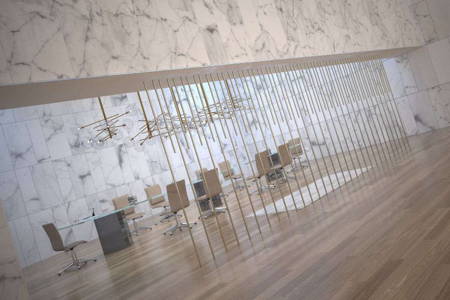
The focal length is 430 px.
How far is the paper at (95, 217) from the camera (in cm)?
839.2
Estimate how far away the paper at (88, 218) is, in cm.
853.9
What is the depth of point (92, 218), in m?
8.45
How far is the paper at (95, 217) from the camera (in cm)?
839.2
